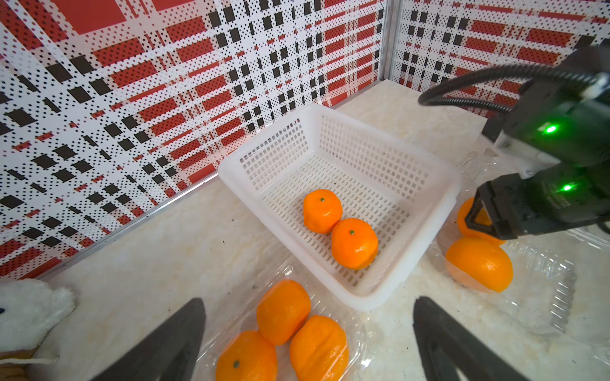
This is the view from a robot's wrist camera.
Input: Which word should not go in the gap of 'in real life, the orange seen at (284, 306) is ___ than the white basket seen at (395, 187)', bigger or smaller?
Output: Bigger
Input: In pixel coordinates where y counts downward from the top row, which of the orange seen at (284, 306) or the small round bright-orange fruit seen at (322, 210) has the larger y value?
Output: The orange
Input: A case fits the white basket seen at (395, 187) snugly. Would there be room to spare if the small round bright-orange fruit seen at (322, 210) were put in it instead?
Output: Yes
